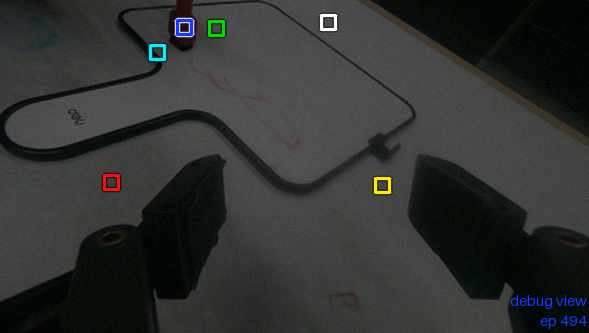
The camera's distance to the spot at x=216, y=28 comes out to 25 cm.
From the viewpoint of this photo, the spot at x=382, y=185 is 19 cm away.
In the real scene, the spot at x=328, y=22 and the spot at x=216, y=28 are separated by 14 cm, point to point.
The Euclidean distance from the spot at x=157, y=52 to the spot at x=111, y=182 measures 11 cm.
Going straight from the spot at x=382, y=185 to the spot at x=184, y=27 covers 17 cm.
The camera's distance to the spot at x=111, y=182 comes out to 14 cm.
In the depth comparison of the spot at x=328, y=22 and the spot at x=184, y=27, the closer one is the spot at x=184, y=27.
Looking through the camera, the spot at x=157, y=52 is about 21 cm away.
